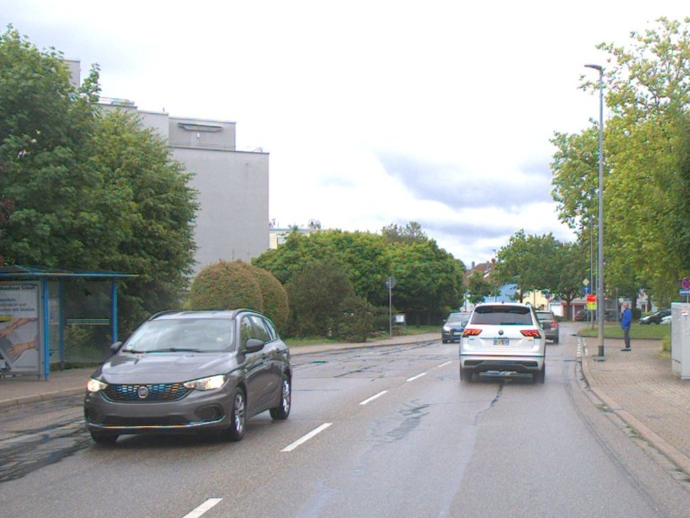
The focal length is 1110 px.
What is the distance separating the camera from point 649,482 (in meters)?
9.63

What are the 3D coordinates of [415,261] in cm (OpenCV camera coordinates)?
(466, 17, 7299)

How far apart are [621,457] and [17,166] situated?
722 inches

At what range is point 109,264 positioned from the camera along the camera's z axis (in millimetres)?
32623

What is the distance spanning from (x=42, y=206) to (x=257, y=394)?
14.9 meters

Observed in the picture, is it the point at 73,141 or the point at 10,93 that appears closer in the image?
the point at 10,93

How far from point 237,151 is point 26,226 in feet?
158

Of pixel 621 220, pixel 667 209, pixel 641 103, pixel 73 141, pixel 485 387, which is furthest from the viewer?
pixel 641 103

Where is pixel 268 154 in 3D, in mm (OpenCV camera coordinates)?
(-4906, -6381, 72027)

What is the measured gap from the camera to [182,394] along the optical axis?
13004 mm

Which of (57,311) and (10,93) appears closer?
(10,93)

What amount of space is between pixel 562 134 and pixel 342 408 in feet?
184

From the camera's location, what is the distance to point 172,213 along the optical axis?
3512 centimetres

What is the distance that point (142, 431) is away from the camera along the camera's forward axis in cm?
1286

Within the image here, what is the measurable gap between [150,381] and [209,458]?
1.61 meters

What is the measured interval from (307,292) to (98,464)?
3962cm

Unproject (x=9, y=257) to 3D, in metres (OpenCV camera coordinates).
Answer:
(-7.76, 0.00, 26.28)

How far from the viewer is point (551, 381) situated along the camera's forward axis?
2343cm

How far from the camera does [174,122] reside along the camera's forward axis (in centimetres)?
7159

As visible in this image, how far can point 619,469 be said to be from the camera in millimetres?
10428

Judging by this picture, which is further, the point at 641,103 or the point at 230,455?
the point at 641,103

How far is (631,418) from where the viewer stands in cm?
1509

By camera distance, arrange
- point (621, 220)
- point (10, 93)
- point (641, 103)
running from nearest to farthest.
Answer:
point (10, 93), point (621, 220), point (641, 103)
